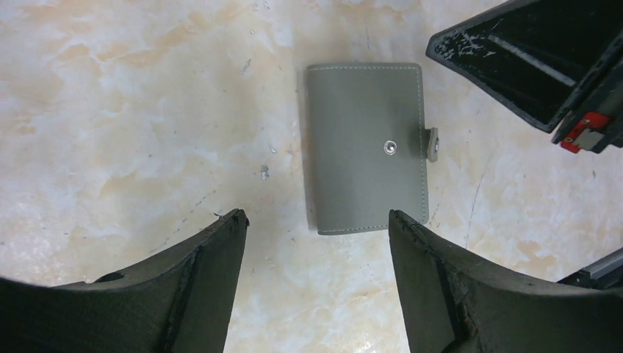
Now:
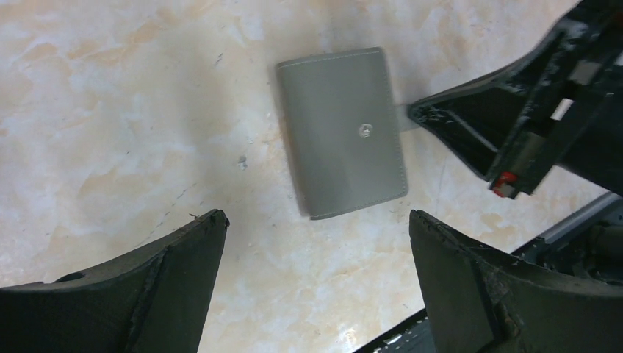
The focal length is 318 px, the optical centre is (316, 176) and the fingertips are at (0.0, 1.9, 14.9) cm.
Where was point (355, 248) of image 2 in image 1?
[378, 269]
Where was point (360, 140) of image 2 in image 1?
[384, 156]
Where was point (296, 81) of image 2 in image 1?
[324, 86]
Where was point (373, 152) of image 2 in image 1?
[396, 170]
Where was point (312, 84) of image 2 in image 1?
[341, 94]
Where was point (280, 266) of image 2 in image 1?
[297, 283]
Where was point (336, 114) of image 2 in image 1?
[362, 127]
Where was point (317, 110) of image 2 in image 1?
[344, 122]
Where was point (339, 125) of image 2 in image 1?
[364, 139]
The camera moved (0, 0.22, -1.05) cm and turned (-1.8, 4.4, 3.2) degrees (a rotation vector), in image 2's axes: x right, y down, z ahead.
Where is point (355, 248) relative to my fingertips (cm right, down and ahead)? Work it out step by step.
In image 1: (378, 269)
Lens distortion: small
Without the rotation = (378, 269) rotated by (1.8, -4.4, -3.2) degrees = (357, 254)
Parallax in y = 254 - 248 = 6 px, too small to triangulate
Depth ≈ 24.1 cm
Right of the camera = (x - centre x) * depth / focal length = (355 - 316) * 24.1 / 318 = 3.0 cm
Down from the camera = (y - centre y) * depth / focal length = (248 - 176) * 24.1 / 318 = 5.5 cm
From the fingertips = (right, down, depth) - fingertips = (3.0, 5.5, 24.1) - (0.0, 1.9, 14.9) = (3.0, 3.6, 9.2) cm
Between the fingers? no
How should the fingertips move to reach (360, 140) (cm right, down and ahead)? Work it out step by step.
In image 1: (384, 156)
Lens distortion: small
Without the rotation = (384, 156) rotated by (1.8, -4.4, -3.2) degrees = (358, 143)
Parallax in y = 143 - 140 = 3 px, too small to triangulate
Depth ≈ 21.2 cm
Right of the camera = (x - centre x) * depth / focal length = (360 - 316) * 21.2 / 318 = 2.9 cm
Down from the camera = (y - centre y) * depth / focal length = (140 - 176) * 21.2 / 318 = -2.4 cm
From the fingertips = (right, down, depth) - fingertips = (2.9, -2.4, 21.2) - (0.0, 1.9, 14.9) = (2.9, -4.3, 6.3) cm
Between the fingers? no
